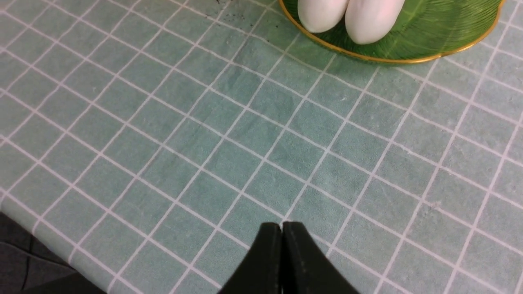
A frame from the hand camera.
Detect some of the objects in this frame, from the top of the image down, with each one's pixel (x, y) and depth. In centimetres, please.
white egg: [367, 21]; 38.7 cm
green plate: [424, 30]; 42.7 cm

